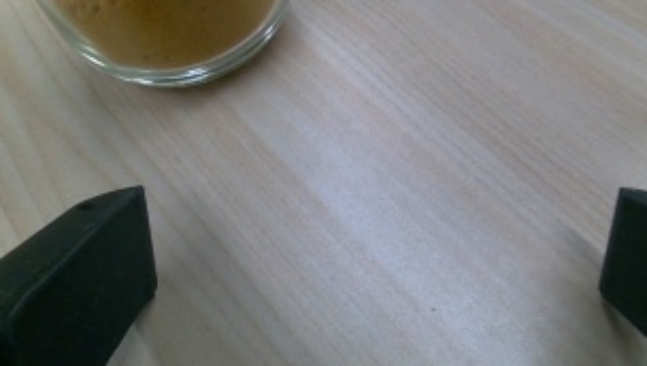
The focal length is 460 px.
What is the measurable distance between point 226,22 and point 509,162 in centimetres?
5.9

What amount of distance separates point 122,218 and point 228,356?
27 millimetres

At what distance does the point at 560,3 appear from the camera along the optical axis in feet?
0.354

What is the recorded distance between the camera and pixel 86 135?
3.58 inches

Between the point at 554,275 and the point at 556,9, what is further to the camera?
the point at 556,9

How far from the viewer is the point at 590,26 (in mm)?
104

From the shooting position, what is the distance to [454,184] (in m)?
0.086

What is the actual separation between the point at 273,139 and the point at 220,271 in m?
0.027

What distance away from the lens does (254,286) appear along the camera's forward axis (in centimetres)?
7.7

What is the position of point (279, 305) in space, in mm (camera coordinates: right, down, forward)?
(-7, 20, 76)

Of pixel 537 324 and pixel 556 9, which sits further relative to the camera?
pixel 556 9

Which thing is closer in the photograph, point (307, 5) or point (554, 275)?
point (554, 275)

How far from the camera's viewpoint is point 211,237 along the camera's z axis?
0.266 feet

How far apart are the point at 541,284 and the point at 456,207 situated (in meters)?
0.019

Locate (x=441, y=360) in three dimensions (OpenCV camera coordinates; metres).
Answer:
(0.018, 0.028, 0.072)

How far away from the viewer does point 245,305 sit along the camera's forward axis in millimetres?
76

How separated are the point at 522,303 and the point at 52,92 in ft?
0.323

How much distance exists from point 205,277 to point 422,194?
41mm

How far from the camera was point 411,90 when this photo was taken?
0.096 meters

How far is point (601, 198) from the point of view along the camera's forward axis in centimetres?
8.4

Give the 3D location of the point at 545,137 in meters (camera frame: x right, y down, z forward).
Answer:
(0.044, -0.009, 0.091)
